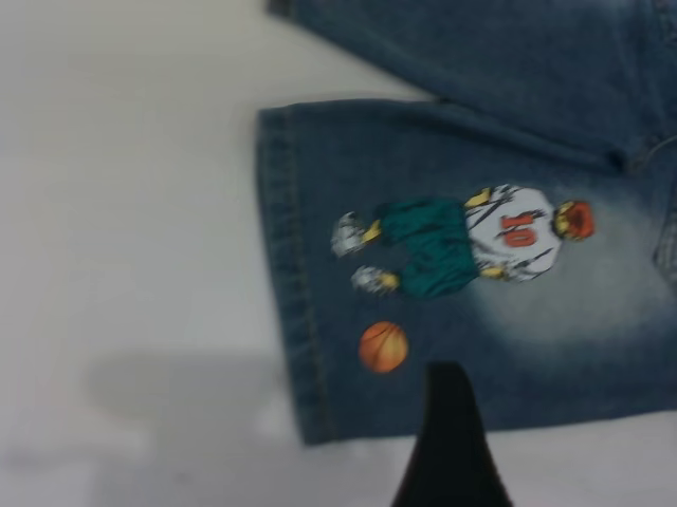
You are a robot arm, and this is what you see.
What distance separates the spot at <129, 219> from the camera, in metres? About 0.381 m from the camera.
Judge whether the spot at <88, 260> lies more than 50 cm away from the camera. no
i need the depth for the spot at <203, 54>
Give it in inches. Approximately 16.4 in.
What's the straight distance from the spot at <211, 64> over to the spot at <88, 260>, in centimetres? approx 14.6 cm
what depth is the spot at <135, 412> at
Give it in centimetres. That's 35.4 cm.
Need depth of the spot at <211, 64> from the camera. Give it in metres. Its depth is about 0.415 m.
